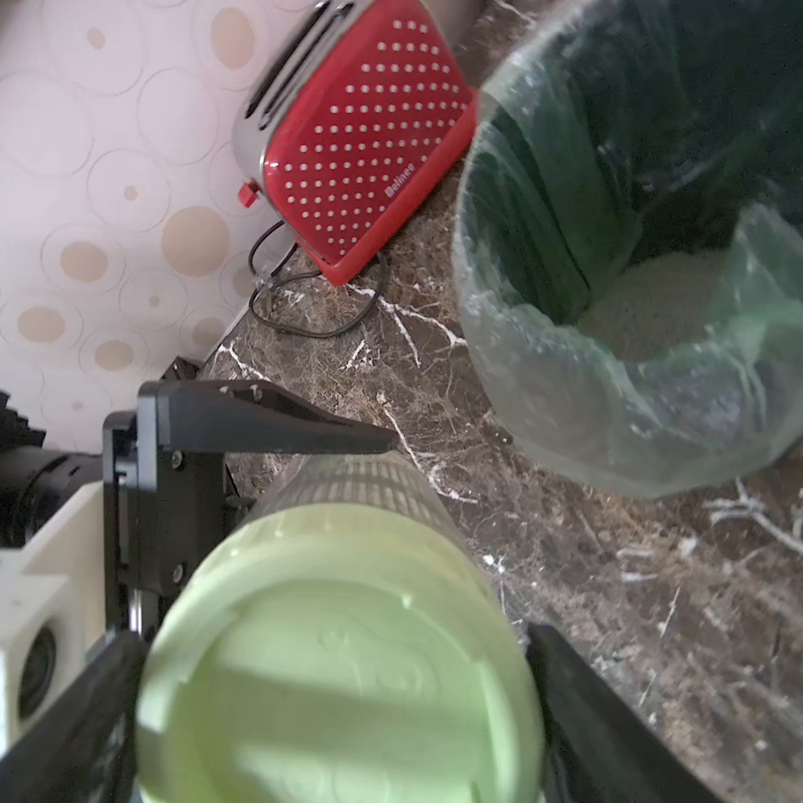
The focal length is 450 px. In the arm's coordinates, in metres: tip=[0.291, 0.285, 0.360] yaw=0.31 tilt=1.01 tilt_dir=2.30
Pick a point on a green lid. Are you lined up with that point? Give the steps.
Green lid: pixel (335, 681)
Going straight down, the gripper lands at: (338, 655)
Offset right in the image ≈ 0.006 m
Offset up in the image ≈ -0.003 m
Image right, in the arm's axes = (cos(yaw), sin(yaw)) = (cos(0.31), sin(0.31)) = (0.952, 0.305)
Image up, in the arm's axes = (-sin(yaw), cos(yaw)) = (-0.305, 0.952)
Move = offset right · image right + offset up · image up = 0.006 · (0.952, 0.305) + (-0.003) · (-0.305, 0.952) = (0.007, -0.001) m
New position = tip + move = (0.291, 0.285) + (0.007, -0.001) = (0.298, 0.284) m
Distance to move = √(0.007² + (-0.001)²) = 0.007 m
Lined up (within 0.02 m)? 0.007 < 0.02, so yes
